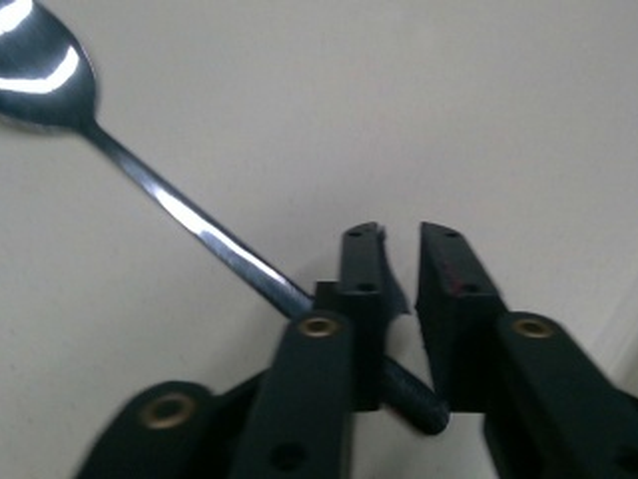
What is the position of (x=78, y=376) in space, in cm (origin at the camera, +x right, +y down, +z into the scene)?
(-6.0, 3.4, 11.4)

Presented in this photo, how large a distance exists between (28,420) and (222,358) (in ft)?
0.151

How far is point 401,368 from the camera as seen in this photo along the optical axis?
10.4 cm

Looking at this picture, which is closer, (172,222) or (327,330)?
(327,330)

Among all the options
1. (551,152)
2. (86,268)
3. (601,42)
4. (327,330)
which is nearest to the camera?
(327,330)

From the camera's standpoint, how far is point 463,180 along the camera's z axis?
141mm

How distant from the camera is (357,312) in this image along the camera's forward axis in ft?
0.236

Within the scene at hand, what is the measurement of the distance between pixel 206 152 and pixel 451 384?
0.105m

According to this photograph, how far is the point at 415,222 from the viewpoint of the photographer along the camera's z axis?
0.131 m

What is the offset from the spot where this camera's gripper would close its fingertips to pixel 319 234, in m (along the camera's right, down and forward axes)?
(-0.019, -0.009, 0.019)

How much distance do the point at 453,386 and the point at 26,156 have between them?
139mm

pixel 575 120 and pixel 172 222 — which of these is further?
pixel 575 120

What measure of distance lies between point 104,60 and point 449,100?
0.397 ft

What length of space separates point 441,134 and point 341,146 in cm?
3.6

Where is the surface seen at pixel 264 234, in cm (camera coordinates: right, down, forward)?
(-1.6, -0.1, 13.1)

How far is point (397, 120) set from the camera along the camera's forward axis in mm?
149

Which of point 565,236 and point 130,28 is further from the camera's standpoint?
point 130,28

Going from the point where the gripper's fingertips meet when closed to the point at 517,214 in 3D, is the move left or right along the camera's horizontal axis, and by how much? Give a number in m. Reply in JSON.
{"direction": "right", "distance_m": 0.045}

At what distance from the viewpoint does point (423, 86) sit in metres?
0.156

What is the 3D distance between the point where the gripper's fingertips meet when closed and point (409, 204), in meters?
0.032

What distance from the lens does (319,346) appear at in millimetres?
62

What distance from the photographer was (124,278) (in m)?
0.124

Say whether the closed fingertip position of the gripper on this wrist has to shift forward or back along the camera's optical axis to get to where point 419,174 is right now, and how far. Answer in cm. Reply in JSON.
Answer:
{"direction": "forward", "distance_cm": 2.9}

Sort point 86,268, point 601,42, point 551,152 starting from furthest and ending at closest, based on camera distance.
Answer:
point 601,42, point 551,152, point 86,268

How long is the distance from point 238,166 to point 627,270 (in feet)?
0.423

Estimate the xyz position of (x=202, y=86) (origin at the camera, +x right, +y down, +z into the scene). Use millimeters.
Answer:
(-39, -52, 152)

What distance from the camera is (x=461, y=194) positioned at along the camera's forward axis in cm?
13.9
